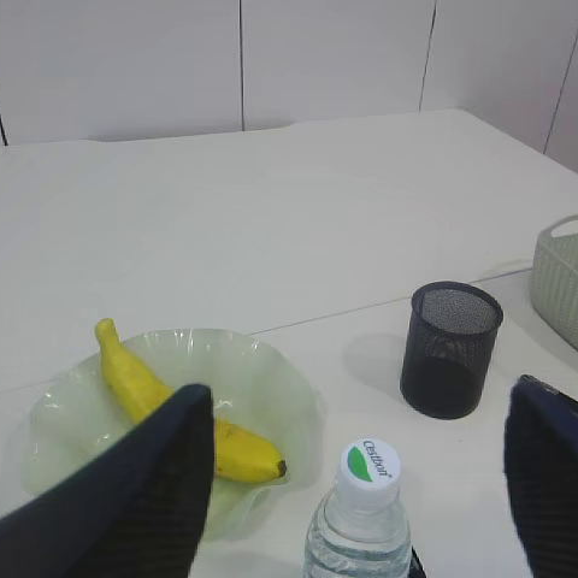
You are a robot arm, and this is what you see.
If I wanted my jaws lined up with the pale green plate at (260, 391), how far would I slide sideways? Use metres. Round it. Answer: 0.08 metres left.
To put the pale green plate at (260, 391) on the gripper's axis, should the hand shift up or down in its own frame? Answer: Down.
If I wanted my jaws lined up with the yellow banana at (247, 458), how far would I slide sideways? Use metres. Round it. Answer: 0.08 metres left.
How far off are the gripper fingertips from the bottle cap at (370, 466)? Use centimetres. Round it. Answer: 18 centimetres.
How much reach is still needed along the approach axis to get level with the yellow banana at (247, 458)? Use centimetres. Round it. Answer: 27 centimetres.
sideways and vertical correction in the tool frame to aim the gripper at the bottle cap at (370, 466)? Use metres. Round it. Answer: 0.01 metres right / 0.12 metres down.
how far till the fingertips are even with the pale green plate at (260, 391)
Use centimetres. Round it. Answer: 35 centimetres.
